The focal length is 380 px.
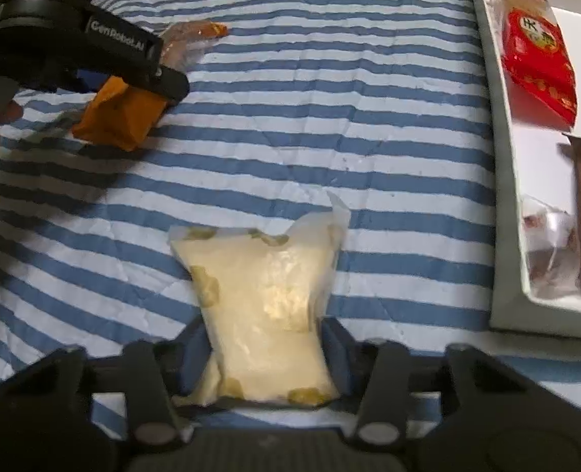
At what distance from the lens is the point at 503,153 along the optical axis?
15.3cm

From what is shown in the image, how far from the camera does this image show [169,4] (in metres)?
0.313

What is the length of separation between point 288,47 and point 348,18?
0.055m

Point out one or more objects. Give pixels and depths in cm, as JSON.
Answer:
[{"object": "white box", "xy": [502, 177], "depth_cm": 15.4}, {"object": "red packet", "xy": [538, 60], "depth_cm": 17.0}, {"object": "pale cream snack packet", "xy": [268, 294], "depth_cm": 12.8}]

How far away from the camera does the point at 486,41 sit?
196 mm

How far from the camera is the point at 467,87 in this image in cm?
20.8

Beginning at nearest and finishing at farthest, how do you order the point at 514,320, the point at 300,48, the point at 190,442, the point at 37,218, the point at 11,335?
the point at 190,442 → the point at 514,320 → the point at 11,335 → the point at 37,218 → the point at 300,48

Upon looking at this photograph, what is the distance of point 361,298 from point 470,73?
0.166 metres

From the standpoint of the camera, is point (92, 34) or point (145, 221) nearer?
point (92, 34)

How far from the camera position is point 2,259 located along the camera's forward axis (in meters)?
0.206

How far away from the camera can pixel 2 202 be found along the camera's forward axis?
0.231 metres

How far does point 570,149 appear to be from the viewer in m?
0.172

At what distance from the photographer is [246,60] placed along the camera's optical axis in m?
0.251

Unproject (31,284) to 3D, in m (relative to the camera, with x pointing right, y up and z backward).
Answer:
(-0.159, -0.030, -0.193)

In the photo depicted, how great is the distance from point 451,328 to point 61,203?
0.241 meters

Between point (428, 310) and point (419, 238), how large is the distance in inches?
1.38

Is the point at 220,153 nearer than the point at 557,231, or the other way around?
the point at 557,231

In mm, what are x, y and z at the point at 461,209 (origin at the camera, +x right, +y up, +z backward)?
(86, 13, -176)
